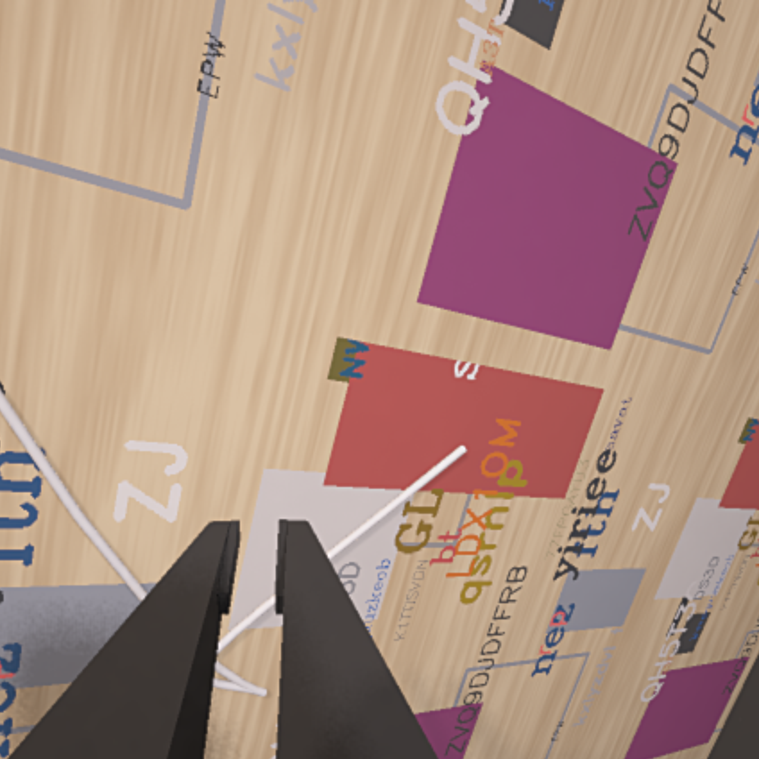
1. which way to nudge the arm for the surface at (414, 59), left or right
right
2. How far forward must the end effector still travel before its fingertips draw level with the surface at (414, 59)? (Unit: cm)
roughly 15.8cm
